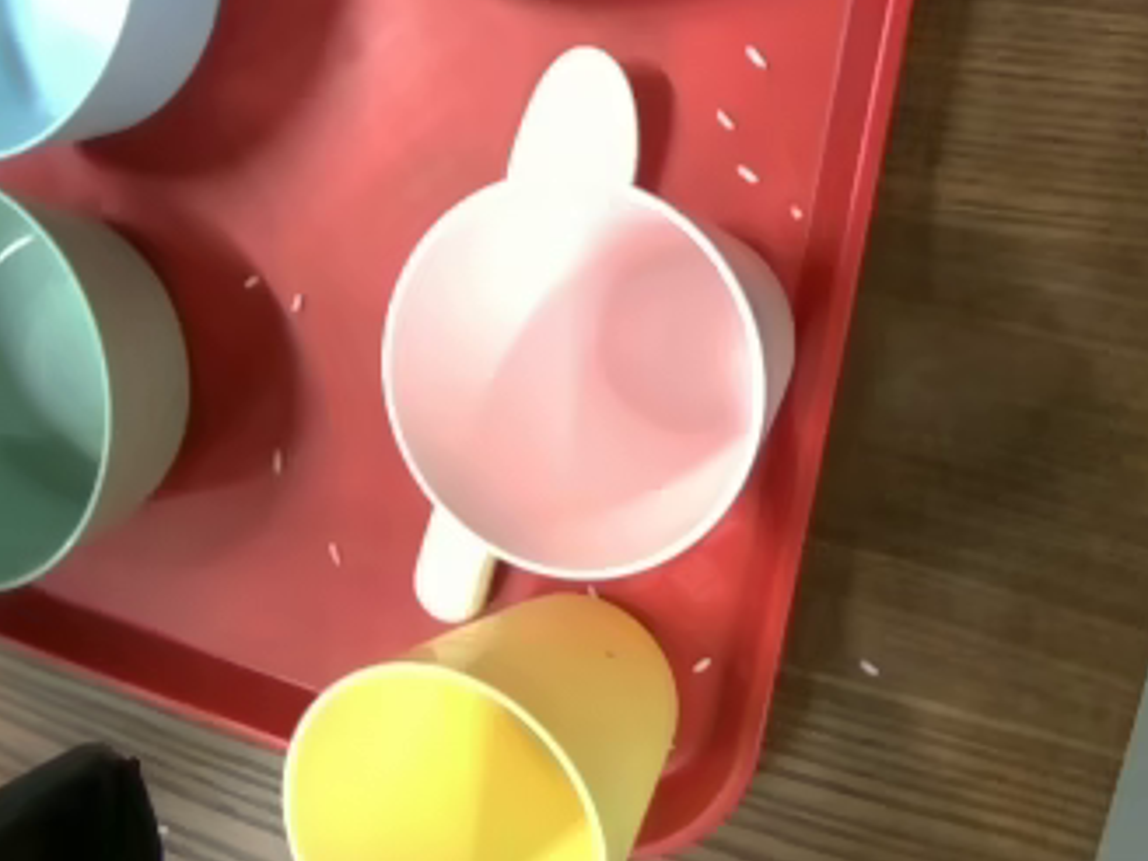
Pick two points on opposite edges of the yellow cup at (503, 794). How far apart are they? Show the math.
Actual span ≈ 7.4 cm
Opposite edges: (305, 715), (630, 845)
Apparent span = √((630 - 305)² + (845 - 715)²) = 350 px
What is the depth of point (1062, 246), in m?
0.260
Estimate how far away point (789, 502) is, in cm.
27.5
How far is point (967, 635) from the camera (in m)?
0.280
